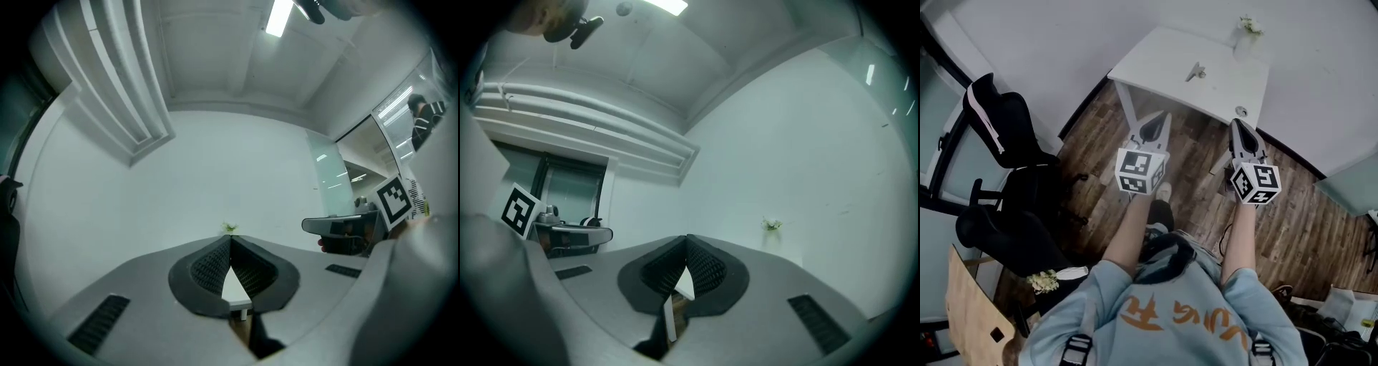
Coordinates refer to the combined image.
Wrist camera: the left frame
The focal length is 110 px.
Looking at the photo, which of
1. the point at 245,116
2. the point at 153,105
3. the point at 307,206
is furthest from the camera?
the point at 245,116

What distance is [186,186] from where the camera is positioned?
1034 millimetres

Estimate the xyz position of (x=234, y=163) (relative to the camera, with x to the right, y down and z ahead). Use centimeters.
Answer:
(5.4, -20.7, 116.8)

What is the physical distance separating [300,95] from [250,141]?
211.5cm

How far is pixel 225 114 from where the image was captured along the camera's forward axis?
1407mm

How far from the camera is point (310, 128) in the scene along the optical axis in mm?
1765

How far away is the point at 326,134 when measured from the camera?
5.779 ft

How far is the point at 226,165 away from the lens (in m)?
1.154

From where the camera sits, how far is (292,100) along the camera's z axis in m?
2.027

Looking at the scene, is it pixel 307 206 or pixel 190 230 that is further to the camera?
pixel 307 206

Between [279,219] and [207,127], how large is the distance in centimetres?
137.8

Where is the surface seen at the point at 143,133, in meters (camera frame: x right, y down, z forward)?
(-1.102, -0.629, 1.101)

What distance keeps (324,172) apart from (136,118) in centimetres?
257.4

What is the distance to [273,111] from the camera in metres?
1.750

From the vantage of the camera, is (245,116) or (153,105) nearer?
(153,105)

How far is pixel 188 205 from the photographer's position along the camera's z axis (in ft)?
3.226

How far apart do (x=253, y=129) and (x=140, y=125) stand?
4.766 ft

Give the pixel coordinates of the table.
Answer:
[235,290]
